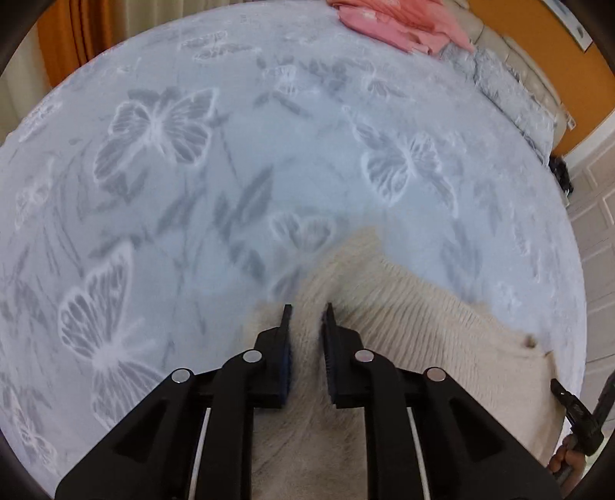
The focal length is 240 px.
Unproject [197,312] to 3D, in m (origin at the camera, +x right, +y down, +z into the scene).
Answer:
(-0.063, 0.035, 0.123)

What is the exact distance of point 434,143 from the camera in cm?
27.0

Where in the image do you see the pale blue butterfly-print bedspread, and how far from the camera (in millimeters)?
[230,173], 161 millimeters

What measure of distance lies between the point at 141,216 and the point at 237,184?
2.85 inches

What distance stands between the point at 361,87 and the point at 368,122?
9.2 centimetres

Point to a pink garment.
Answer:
(399, 23)

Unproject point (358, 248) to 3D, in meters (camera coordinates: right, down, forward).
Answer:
(0.037, -0.001, 0.164)

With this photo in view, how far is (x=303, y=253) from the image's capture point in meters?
0.155

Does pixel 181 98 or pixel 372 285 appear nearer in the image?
pixel 372 285

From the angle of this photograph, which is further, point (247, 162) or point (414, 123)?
point (414, 123)

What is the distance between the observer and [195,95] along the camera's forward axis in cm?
18.2

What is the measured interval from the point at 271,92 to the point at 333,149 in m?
0.100

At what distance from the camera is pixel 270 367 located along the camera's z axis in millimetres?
75

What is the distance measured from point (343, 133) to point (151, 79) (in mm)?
239

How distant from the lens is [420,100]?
12.82 inches

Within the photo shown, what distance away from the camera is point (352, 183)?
190 millimetres

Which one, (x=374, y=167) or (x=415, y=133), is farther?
(x=415, y=133)

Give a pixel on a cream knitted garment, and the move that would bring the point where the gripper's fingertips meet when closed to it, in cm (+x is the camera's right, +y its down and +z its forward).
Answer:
[415, 330], offset (7.7, 2.2, 1.8)

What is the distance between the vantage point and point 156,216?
0.439ft

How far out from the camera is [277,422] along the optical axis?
0.096 m
